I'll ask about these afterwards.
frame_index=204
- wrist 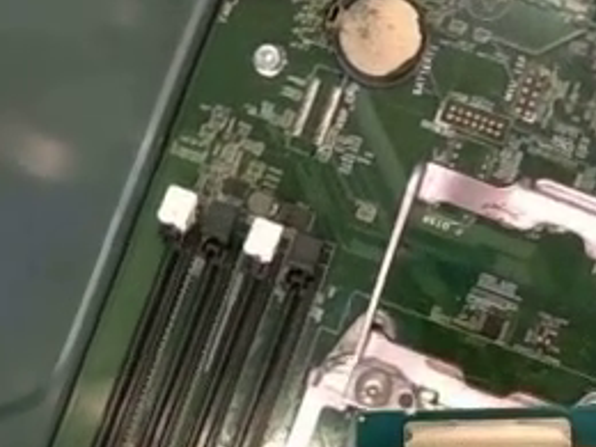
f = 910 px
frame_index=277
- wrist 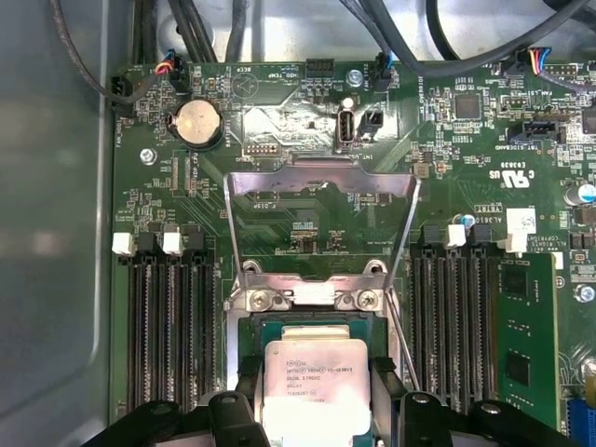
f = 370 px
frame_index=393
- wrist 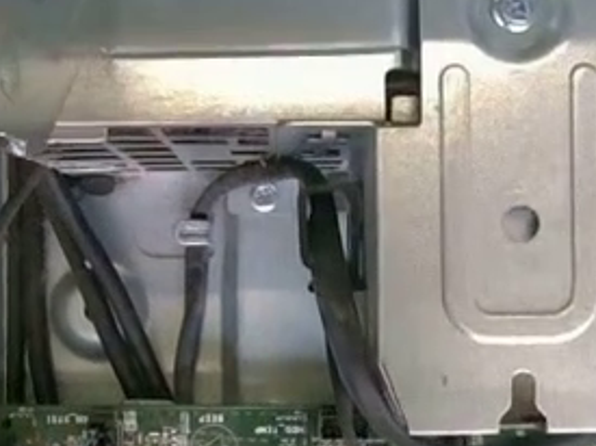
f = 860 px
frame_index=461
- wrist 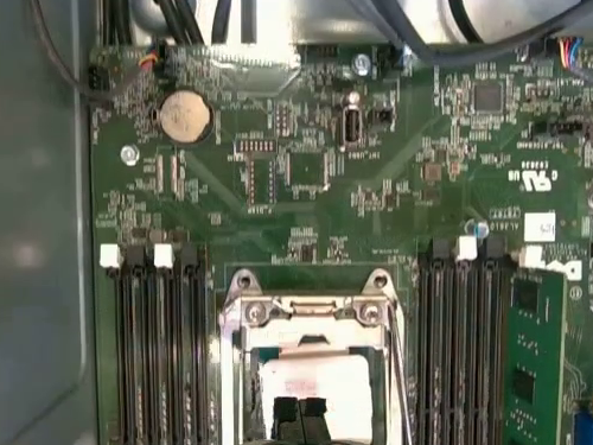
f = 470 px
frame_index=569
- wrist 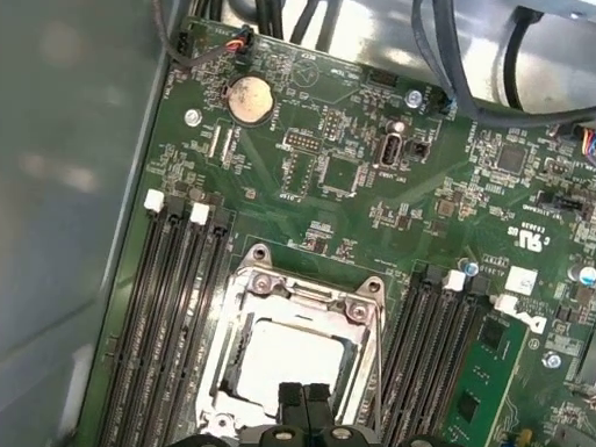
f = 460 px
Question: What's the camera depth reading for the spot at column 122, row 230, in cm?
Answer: approximately 20.9 cm

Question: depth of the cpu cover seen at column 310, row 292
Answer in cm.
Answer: approximately 21.1 cm

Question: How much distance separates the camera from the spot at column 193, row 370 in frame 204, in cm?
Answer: approximately 22.3 cm

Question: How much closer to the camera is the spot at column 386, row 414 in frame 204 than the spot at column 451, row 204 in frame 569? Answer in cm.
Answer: 5.1 cm

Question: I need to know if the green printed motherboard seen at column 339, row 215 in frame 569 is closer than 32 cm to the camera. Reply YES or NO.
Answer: YES

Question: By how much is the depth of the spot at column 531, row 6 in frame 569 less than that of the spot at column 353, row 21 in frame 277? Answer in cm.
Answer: 4.5 cm

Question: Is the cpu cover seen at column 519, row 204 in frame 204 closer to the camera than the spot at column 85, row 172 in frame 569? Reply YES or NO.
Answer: NO

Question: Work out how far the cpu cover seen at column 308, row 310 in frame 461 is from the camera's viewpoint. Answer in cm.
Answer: approximately 18.9 cm

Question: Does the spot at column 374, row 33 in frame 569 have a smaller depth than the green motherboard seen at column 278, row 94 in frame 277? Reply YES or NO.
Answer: NO

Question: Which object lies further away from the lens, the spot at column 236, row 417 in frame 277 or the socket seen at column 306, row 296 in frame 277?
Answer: the socket seen at column 306, row 296 in frame 277

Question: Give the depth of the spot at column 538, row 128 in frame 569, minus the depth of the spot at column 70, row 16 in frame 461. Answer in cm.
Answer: 3.9 cm

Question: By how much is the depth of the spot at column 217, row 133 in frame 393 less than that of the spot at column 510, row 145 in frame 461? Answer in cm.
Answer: 3.4 cm

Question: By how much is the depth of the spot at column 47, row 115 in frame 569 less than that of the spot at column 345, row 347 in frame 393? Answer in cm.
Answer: 3.2 cm

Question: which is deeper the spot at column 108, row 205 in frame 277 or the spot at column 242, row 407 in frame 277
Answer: the spot at column 108, row 205 in frame 277

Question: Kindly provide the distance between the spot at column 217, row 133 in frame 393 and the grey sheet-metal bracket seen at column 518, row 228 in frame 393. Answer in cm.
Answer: approximately 5.7 cm

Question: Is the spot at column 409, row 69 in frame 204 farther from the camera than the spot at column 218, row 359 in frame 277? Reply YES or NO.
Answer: YES

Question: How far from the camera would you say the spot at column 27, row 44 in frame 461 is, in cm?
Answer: approximately 14.7 cm

